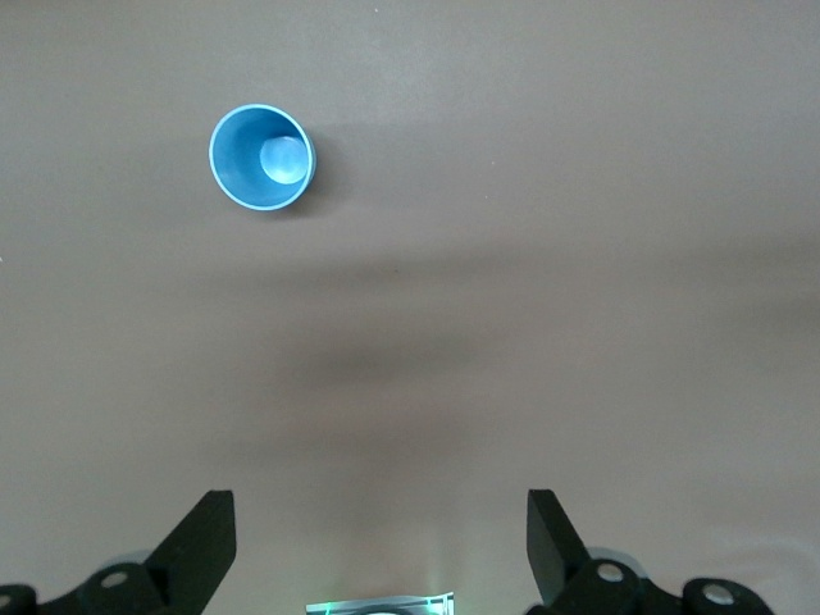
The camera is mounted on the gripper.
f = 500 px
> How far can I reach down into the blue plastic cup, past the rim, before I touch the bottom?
Approx. 8.1 centimetres.
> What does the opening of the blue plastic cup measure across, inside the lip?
Approx. 7.6 centimetres.
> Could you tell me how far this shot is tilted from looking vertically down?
Approx. 18 degrees.
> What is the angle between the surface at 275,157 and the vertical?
Approx. 86 degrees.
